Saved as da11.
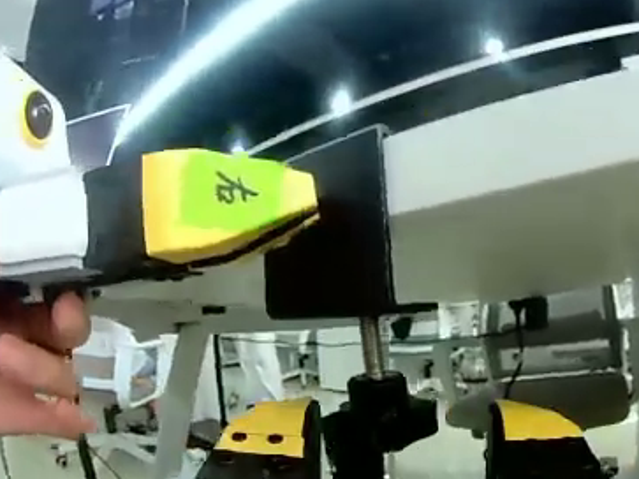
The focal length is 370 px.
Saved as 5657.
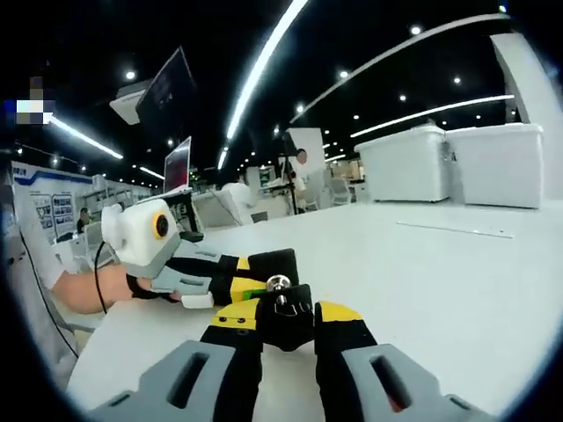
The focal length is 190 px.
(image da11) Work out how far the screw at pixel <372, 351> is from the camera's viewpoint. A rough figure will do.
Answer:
112 millimeters
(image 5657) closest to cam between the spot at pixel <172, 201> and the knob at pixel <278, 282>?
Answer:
the knob at pixel <278, 282>
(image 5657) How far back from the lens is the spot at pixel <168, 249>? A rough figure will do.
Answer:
166 millimeters
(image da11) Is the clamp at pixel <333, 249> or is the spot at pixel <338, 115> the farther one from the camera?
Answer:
the spot at pixel <338, 115>
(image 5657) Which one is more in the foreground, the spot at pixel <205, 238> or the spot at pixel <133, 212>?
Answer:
the spot at pixel <133, 212>
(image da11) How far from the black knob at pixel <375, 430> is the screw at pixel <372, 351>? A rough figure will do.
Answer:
25 millimeters
